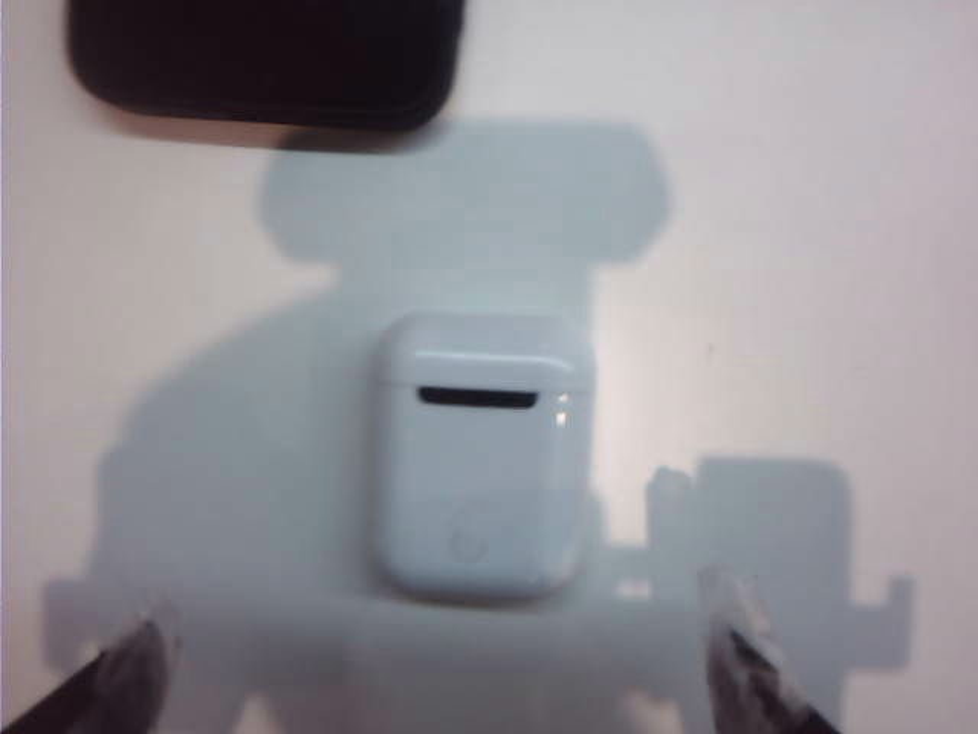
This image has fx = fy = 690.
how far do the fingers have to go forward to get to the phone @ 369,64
about 3.4 in
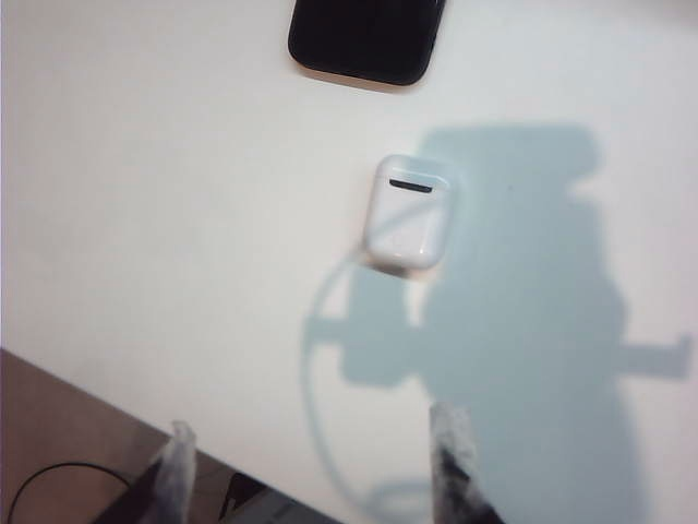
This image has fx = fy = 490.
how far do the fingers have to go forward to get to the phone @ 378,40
about 8.9 in
